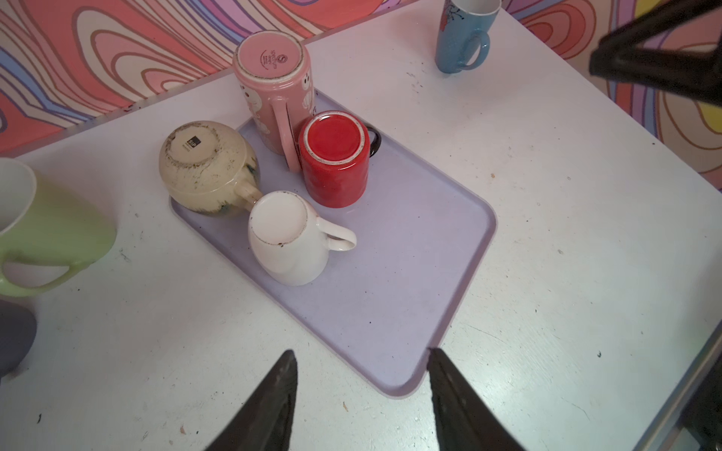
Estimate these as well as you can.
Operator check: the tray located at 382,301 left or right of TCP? Right.
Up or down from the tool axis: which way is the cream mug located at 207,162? Up.
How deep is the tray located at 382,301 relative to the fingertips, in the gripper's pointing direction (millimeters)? 174 mm.
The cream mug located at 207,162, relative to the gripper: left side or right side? Left.
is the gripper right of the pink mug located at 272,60 Yes.
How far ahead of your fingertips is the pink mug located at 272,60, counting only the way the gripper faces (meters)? 0.271 m.
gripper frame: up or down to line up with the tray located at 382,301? Down.
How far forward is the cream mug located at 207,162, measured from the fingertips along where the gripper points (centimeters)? 19.9 cm.
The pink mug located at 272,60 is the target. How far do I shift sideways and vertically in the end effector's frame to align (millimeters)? 99 mm left and 112 mm up.
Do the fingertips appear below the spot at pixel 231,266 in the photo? Yes.
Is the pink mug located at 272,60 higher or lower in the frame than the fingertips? Higher.
